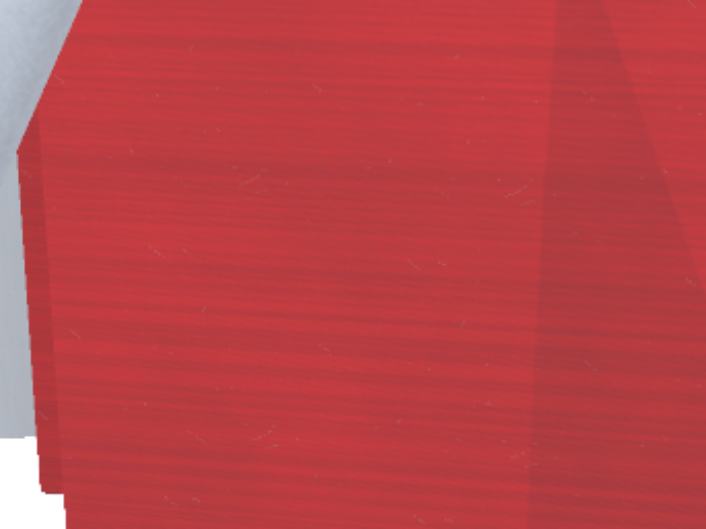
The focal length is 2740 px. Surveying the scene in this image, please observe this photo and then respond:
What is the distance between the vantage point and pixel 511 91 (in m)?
0.490

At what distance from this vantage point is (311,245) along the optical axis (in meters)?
0.510

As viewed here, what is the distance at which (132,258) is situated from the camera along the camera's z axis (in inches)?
20.49

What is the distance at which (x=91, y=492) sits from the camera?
53.8cm

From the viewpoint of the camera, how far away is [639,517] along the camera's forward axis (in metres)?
0.507
